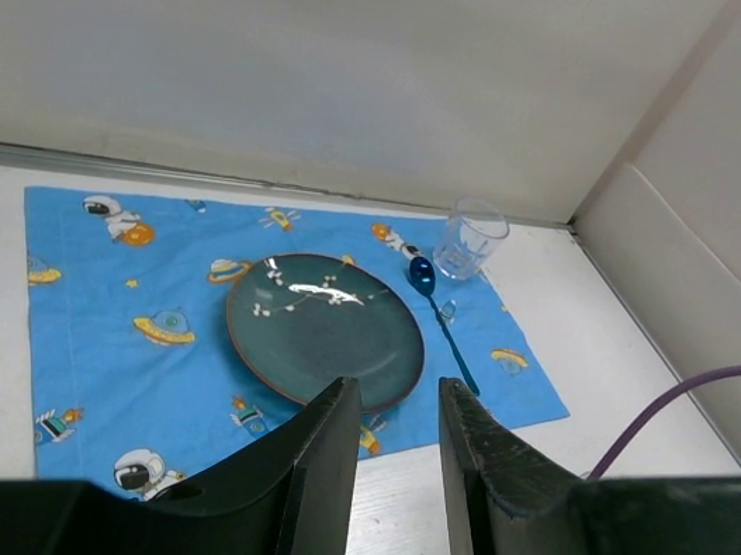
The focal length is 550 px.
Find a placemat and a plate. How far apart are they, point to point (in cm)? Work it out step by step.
Placemat: pixel (146, 396), depth ≈ 46.5 cm
Plate: pixel (311, 319), depth ≈ 59.3 cm
Gap across the image ≈ 13.4 cm
Depth gap = 59.3 − 46.5 = 12.8 cm
Distance = √(gap across the image² + depth gap²) = √(13.4² + 12.8²) = 18.5 cm
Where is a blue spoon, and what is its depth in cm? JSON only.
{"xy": [421, 269], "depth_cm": 71.7}
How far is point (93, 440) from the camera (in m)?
0.424
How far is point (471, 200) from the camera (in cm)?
79.8
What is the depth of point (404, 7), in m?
0.633
